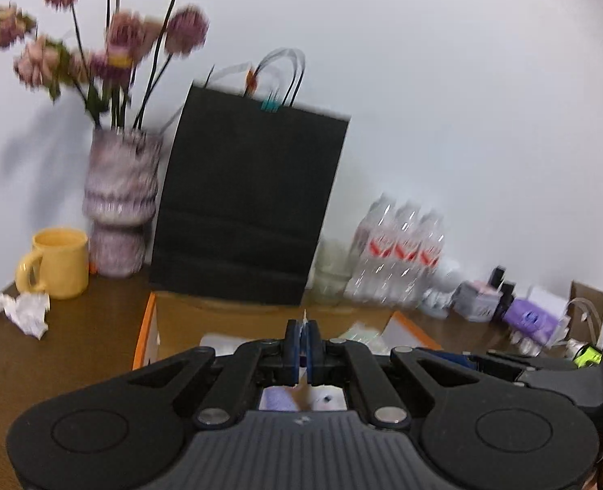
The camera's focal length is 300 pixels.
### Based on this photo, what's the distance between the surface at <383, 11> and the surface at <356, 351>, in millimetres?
It comes to 668 millimetres.

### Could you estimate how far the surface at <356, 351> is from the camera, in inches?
Estimated at 3.6 inches.

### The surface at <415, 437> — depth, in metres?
It's 0.051 metres away.

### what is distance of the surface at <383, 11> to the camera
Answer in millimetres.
I'd estimate 478 millimetres.

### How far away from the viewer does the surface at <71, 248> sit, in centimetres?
32.8 centimetres from the camera.

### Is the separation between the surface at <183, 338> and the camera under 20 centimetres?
No.

